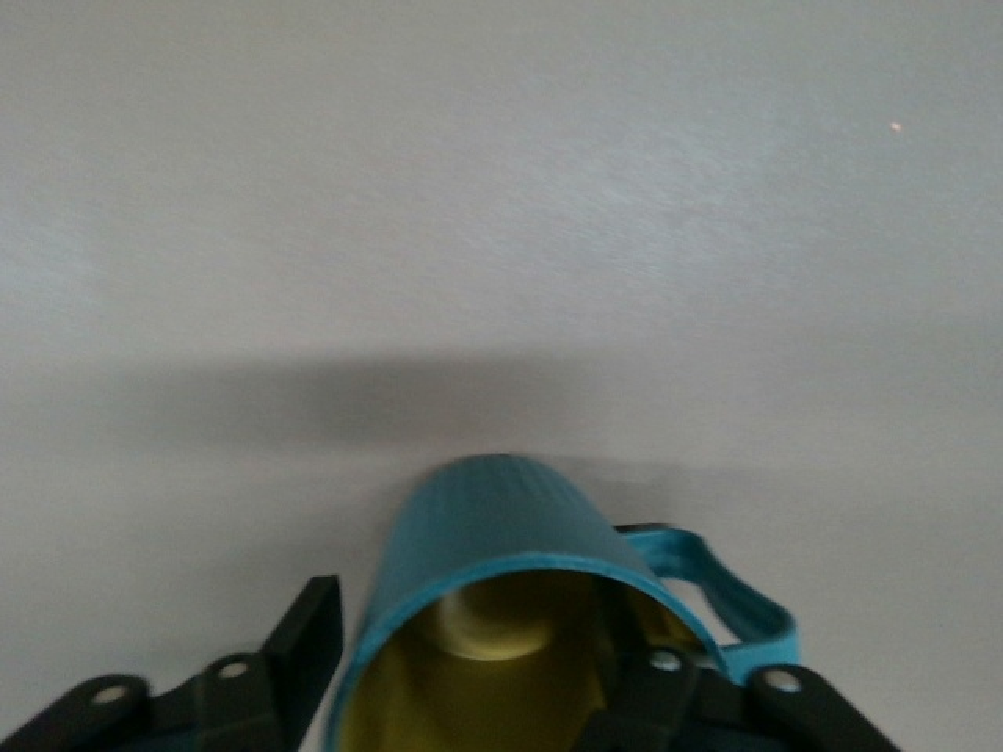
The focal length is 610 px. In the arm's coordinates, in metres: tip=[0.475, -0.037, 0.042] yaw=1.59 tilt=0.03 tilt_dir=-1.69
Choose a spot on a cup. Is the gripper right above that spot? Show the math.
Cup: at (502, 533)
Going straight down, the gripper lands at: (475, 537)
Offset right in the picture: about 0.011 m
Offset up in the picture: about 0.027 m
Picture right, in the arm's axes = (cos(yaw), sin(yaw)) = (cos(1.59), sin(1.59)) = (-0.019, 1.000)
Picture up, in the arm's axes = (-sin(yaw), cos(yaw)) = (-1.000, -0.019)
Move = offset right * picture right + offset up * picture up = 0.011 * (-0.019, 1.000) + 0.027 * (-1.000, -0.019) = (-0.027, 0.010) m
New position = tip + move = (0.475, -0.037) + (-0.027, 0.010) = (0.448, -0.027) m
Length of the move = sqrt((-0.027)^2 + 0.010^2) = 0.029 m
Lined up (within 0.02 m)? 0.029 >= 0.02, so no
